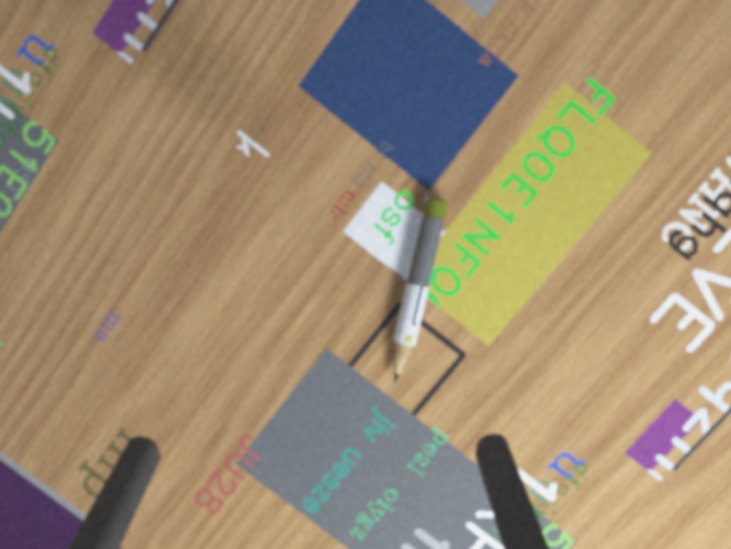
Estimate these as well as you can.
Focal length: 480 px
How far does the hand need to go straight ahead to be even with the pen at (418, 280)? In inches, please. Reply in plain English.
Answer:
In the gripper's forward direction, the gap from the tips to the pen at (418, 280) measures 3.9 inches.
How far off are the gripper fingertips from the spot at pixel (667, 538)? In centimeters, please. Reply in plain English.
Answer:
The gap from the gripper tips to the spot at pixel (667, 538) is around 20.7 centimeters.
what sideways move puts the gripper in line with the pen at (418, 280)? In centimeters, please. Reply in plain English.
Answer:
With respect to the gripper tips, the lateral displacement of the pen at (418, 280) is 3.9 centimeters to the right.
